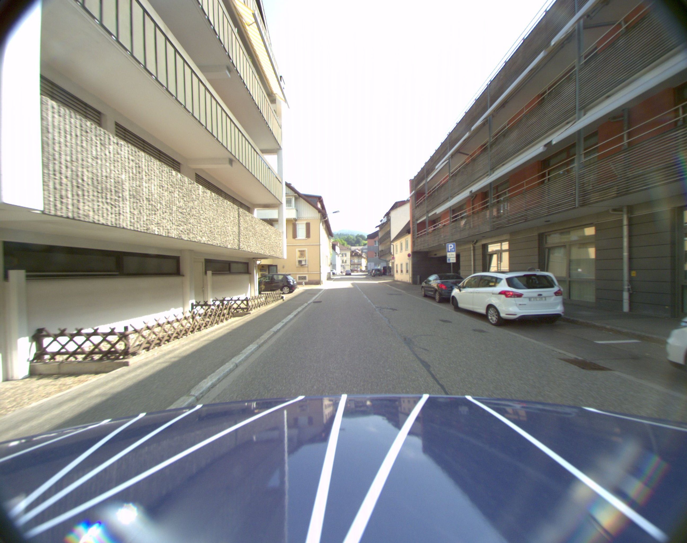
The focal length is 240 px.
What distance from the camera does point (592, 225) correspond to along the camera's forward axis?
841 centimetres

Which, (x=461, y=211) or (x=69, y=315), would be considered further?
(x=461, y=211)

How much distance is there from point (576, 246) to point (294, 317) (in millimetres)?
10961

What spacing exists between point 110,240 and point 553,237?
14081 millimetres

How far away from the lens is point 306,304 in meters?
12.1

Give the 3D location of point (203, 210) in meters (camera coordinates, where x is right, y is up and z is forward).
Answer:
(-3.34, 1.50, 5.69)

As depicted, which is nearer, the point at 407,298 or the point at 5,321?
the point at 5,321

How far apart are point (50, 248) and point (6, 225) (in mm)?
2432

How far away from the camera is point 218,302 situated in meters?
9.30

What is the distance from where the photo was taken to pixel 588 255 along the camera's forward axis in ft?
29.9

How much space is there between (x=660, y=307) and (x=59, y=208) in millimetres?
12764

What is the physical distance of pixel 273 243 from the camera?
1078cm

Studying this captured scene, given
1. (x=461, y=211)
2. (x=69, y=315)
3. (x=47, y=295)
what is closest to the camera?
(x=47, y=295)

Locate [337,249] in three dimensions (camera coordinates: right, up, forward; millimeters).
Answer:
(-2231, 7943, 76233)

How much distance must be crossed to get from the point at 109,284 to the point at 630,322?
13.3 meters

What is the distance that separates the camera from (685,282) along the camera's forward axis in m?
6.30

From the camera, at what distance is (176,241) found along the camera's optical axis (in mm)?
4769

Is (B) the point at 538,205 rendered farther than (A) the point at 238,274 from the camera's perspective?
No

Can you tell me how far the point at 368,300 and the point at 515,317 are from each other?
7.60 metres

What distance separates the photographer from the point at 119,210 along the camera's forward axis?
3620 mm

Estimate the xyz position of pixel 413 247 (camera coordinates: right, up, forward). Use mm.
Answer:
(6782, 2622, 23885)

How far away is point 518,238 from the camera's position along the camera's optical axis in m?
11.9

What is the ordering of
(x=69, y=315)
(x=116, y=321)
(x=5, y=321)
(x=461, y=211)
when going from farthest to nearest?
(x=461, y=211) → (x=116, y=321) → (x=69, y=315) → (x=5, y=321)
